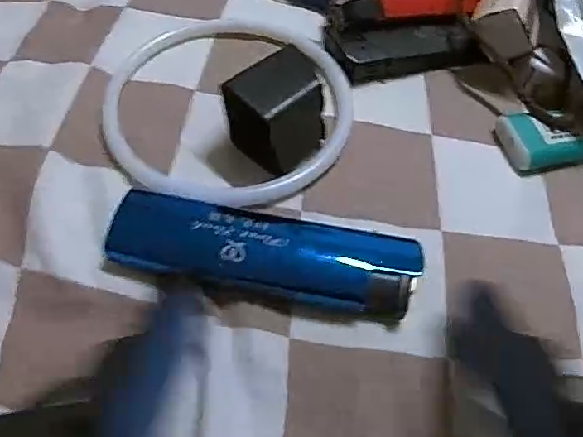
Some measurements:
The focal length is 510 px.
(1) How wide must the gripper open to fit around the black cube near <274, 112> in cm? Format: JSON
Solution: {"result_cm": 3.1}
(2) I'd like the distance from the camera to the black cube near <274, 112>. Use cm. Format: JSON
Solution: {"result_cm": 13.5}
